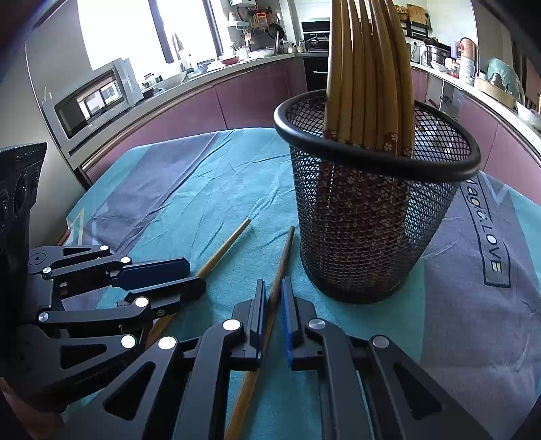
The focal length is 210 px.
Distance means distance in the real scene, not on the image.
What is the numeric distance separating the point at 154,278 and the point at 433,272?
0.199 m

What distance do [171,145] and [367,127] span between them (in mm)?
332

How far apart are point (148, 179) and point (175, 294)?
222 mm

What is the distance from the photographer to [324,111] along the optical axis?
9.6cm

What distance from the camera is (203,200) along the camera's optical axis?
7.87 inches

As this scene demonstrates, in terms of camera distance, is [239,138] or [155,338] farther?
[239,138]

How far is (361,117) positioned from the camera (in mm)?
89

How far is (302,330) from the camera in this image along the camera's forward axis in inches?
3.09

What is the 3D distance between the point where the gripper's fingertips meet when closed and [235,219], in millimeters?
75

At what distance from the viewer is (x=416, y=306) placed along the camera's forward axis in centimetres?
10.2

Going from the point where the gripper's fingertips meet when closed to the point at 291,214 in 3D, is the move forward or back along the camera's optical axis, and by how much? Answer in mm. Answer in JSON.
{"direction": "forward", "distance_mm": 39}

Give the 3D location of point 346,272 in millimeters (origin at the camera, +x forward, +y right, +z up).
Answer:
(98, 37, -19)

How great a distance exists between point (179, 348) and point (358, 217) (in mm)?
83

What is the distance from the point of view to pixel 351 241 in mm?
80

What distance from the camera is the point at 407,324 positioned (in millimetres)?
97

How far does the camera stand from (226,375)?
59 millimetres

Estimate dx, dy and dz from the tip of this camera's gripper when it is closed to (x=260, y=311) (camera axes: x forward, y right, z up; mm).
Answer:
(-36, -6, 0)

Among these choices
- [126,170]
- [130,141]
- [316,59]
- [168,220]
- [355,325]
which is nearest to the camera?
[355,325]

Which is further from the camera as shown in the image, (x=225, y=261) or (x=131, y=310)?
(x=225, y=261)

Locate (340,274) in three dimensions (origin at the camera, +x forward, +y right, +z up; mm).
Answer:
(103, 36, -21)

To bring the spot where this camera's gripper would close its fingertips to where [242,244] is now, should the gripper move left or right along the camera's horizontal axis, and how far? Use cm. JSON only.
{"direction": "left", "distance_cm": 2.3}

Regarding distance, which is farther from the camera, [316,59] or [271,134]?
[316,59]

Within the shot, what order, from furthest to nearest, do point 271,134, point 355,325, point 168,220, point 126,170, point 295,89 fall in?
point 295,89 → point 126,170 → point 271,134 → point 168,220 → point 355,325

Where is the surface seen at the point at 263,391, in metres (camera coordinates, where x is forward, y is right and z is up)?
(0.090, -0.004, -0.086)

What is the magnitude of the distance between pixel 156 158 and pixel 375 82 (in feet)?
1.107

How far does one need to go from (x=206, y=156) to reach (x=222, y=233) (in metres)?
0.142

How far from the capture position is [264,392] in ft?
0.292
